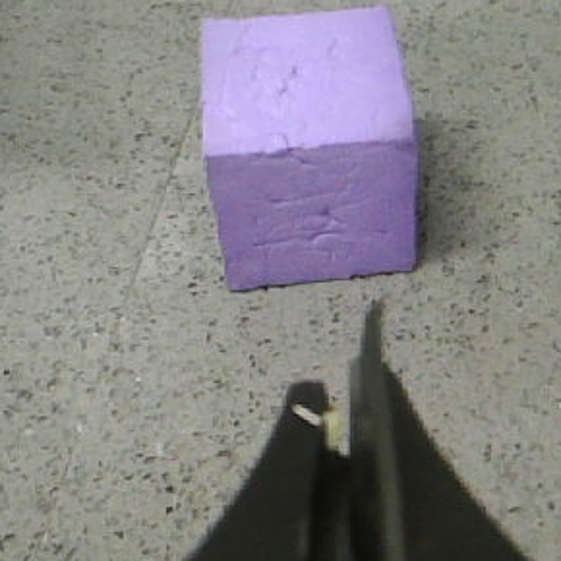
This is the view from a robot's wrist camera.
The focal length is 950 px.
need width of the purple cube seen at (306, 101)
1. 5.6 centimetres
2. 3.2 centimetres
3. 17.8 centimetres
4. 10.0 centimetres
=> 1.
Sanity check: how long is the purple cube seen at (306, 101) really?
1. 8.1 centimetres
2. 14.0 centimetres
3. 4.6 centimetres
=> 1.
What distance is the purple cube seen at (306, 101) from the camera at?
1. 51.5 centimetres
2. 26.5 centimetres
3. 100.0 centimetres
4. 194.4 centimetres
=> 2.
